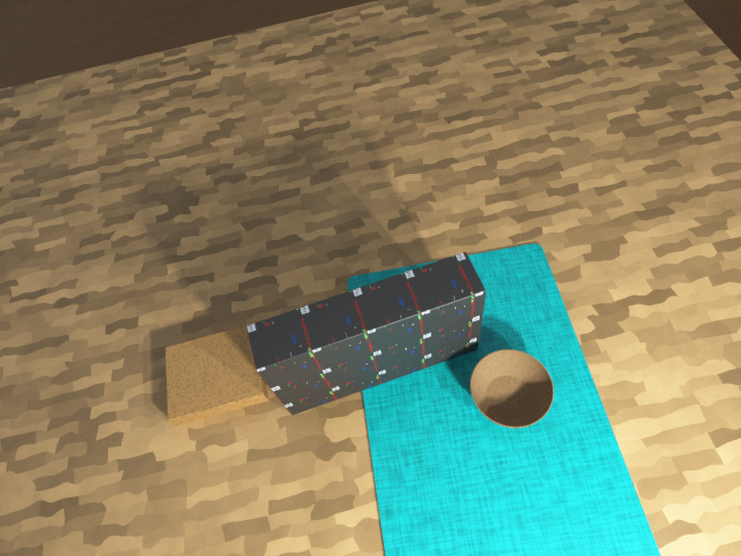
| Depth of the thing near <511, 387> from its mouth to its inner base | 3.4 cm |
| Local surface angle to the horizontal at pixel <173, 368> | 0 deg |
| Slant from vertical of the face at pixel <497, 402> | 90 deg |
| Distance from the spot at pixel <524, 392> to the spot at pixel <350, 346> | 23.1 cm |
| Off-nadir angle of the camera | 32 deg |
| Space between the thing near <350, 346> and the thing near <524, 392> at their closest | 2.5 cm |
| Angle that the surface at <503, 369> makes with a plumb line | 38 deg |
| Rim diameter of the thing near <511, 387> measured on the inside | 9.1 cm |
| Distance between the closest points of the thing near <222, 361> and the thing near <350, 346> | 2.3 cm |
